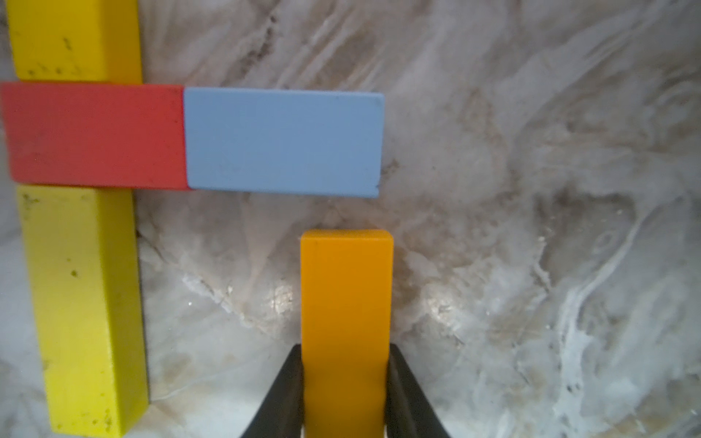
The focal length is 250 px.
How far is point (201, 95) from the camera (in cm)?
7.3
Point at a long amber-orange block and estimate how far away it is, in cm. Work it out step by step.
Location: (347, 259)
Edge pixels: (301, 333), (389, 333)
Size in pixels = 389 - 301 = 88 px
Actual size ≈ 2.8 cm
Depth = focal length × actual size / size in pixels = 250 × 2.8 / 88 = 8.0 cm
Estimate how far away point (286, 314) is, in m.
0.097
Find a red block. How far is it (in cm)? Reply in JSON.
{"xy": [88, 134], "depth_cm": 7.6}
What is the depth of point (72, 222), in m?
0.082
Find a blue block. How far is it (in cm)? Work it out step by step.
Location: (266, 140)
Edge pixels: (185, 138), (381, 145)
Size in pixels = √((381 - 185)² + (145 - 138)²) = 196 px
Actual size ≈ 5.9 cm
Depth = focal length × actual size / size in pixels = 250 × 5.9 / 196 = 7.5 cm
